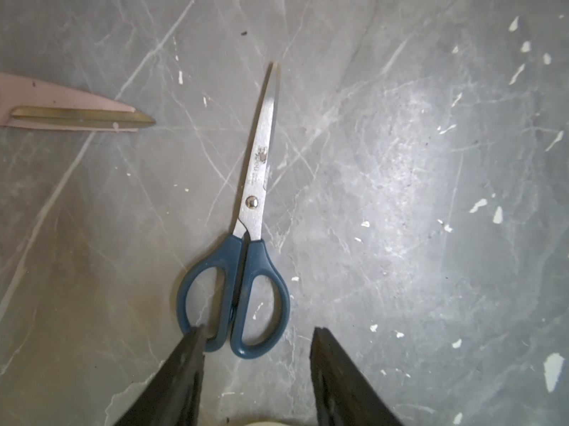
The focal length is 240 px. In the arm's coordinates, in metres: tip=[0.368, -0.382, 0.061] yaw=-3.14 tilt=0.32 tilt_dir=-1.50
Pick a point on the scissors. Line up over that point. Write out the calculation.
Scissors: pixel (251, 265)
Where the gripper would land: (257, 281)
Offset right in the image: about -0.003 m
Offset up in the image: about 0.009 m
Image right, in the arm's axes = (cos(yaw), sin(yaw)) = (cos(-3.14), sin(-3.14)) = (-1.000, -0.002)
Image up, in the arm's axes = (-sin(yaw), cos(yaw)) = (0.002, -1.000)
Move = offset right * image right + offset up * image up = -0.003 * (-1.000, -0.002) + 0.009 * (0.002, -1.000) = (0.003, -0.009) m
Target = tip + move = (0.368, -0.382) + (0.003, -0.009) = (0.371, -0.391) m
Distance to move = sqrt(0.003^2 + (-0.009)^2) = 0.009 m
Lined up before the move (within 0.02 m)? 0.009 < 0.02, so yes
